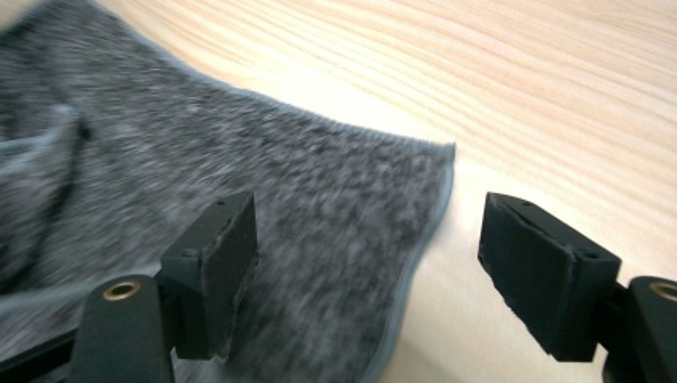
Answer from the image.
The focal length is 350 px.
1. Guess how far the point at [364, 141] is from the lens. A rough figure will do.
18 centimetres
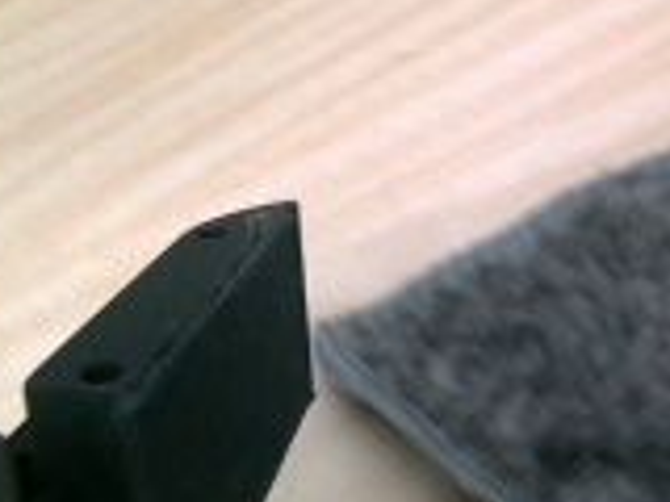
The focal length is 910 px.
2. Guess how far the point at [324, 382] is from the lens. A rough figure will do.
14 centimetres
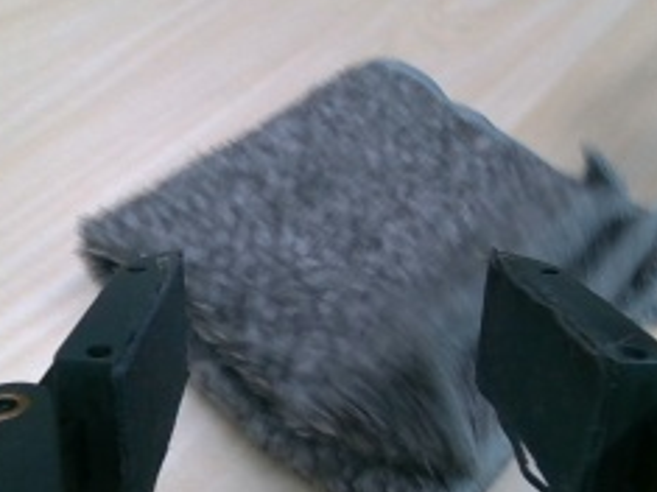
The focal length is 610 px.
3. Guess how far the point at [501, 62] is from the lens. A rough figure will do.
31 centimetres
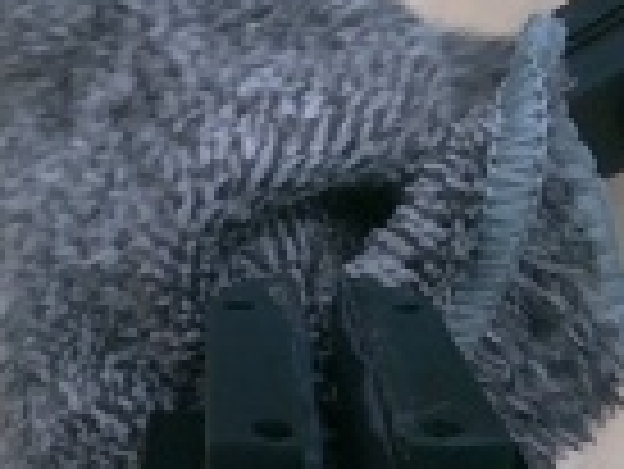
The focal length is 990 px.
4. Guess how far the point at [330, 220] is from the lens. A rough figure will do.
11 centimetres
